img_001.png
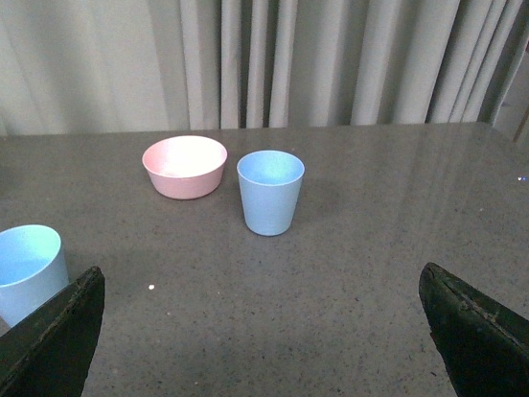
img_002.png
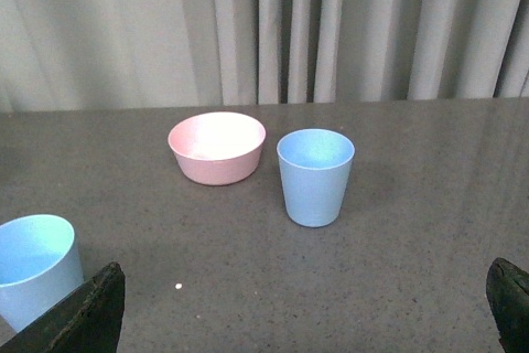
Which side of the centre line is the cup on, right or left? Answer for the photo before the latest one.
left

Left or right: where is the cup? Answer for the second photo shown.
left

